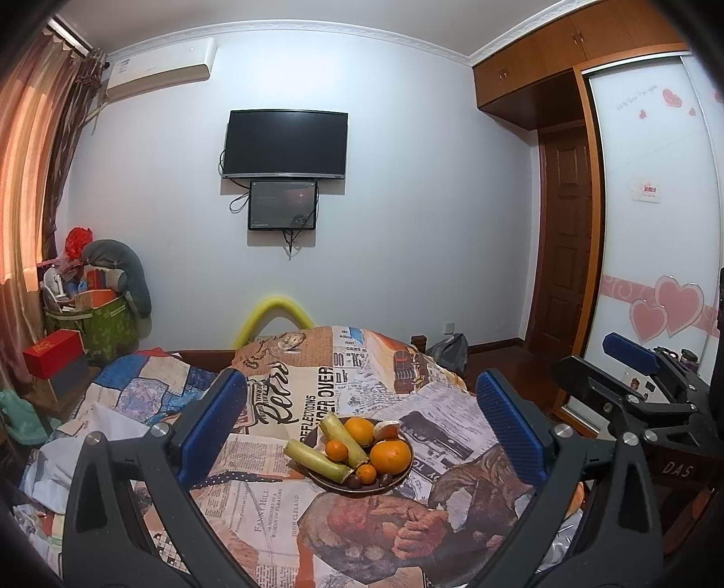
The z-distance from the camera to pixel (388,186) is 1.72 m.
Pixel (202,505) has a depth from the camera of 0.26 m.
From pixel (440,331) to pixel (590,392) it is 2.08 m.
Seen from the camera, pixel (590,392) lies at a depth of 0.09 m.
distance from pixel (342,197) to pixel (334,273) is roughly 0.48 m
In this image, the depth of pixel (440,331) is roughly 2.09 m.
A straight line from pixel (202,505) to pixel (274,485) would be 0.12 m long.
